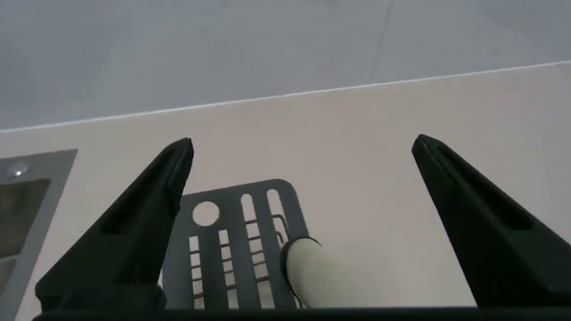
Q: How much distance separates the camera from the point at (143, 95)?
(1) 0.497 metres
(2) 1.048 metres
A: 1
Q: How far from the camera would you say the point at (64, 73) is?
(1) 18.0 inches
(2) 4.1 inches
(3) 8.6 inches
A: 1
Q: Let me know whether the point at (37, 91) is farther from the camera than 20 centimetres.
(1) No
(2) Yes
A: 2
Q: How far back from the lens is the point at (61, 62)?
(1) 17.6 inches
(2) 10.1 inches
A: 1
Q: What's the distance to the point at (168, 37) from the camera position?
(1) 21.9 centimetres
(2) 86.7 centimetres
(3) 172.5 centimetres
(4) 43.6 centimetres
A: 4
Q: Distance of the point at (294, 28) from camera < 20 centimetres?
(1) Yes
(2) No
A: 2
